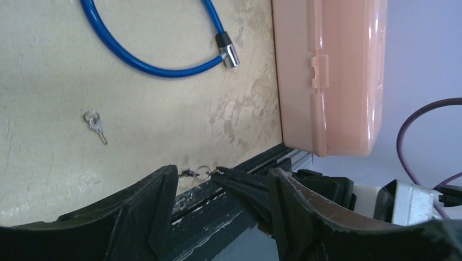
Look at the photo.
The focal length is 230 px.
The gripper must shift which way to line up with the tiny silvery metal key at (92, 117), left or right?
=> Left, no doubt.
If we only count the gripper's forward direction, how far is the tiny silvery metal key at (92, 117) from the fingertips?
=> About 0.102 m, forward only.
